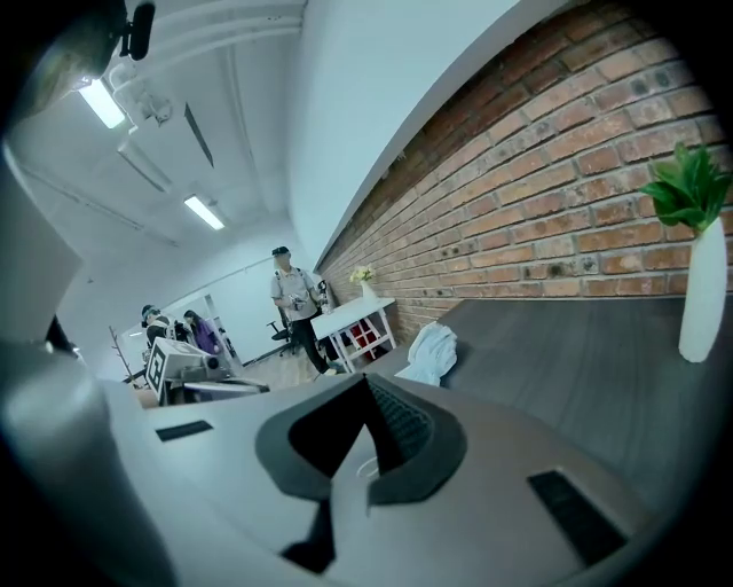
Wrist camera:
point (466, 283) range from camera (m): 0.65
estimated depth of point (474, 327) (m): 0.47
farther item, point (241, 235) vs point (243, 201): point (241, 235)
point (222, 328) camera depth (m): 3.63
